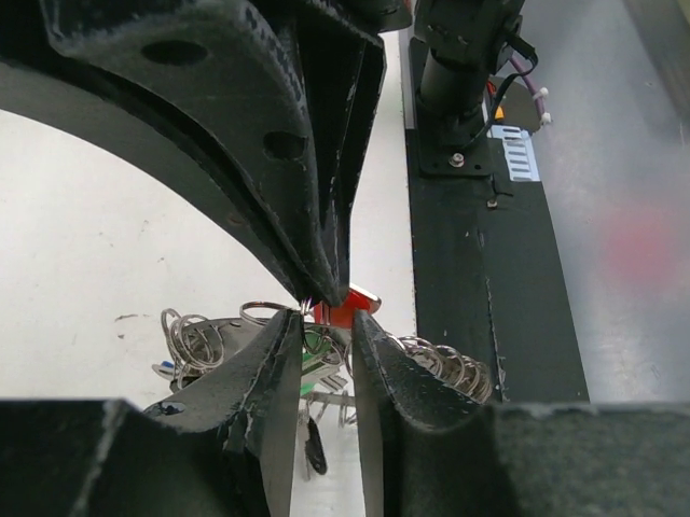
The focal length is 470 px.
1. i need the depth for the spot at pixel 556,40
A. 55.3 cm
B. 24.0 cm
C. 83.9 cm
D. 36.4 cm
A.
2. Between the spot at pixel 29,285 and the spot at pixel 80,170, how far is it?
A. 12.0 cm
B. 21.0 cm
A.
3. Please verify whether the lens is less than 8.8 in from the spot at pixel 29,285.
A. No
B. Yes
A.
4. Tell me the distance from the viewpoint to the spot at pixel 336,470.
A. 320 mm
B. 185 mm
A.
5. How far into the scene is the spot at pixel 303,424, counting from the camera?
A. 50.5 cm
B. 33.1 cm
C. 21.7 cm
B.
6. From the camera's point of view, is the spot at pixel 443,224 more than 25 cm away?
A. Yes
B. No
A.
